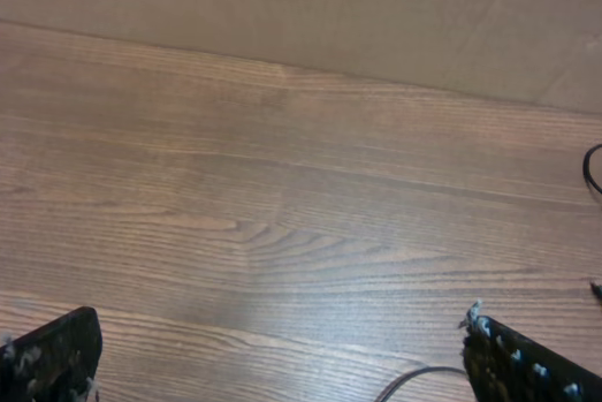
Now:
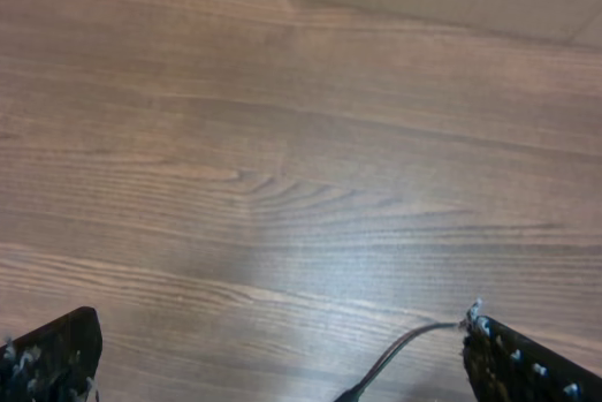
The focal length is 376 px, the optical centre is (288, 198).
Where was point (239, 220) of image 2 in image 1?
[237, 268]
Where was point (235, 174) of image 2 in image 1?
[233, 224]
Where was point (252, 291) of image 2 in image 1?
[248, 337]
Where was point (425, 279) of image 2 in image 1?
[414, 323]
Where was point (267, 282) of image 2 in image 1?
[263, 328]
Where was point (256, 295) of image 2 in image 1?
[252, 340]
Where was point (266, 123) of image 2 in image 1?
[262, 177]
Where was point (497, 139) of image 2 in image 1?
[476, 190]
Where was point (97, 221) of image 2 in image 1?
[102, 269]
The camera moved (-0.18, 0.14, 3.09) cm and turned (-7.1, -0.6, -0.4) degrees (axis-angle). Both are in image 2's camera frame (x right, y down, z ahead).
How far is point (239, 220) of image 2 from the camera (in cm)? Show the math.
Match in image 1: (237, 268)
Lens distortion: small
Corrected for the turn = (237, 268) rotated by (7.1, 0.6, 0.4) degrees = (241, 220)
Disparity in x = 241 - 239 = 2 px, too small to triangulate
Depth: about 40.8 cm
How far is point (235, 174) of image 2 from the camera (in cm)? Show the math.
Match in image 1: (233, 224)
Lens distortion: small
Corrected for the turn = (233, 224) rotated by (7.1, 0.6, 0.4) degrees = (237, 177)
Disparity in y = 177 - 174 = 3 px, too small to triangulate
Depth: about 42.3 cm
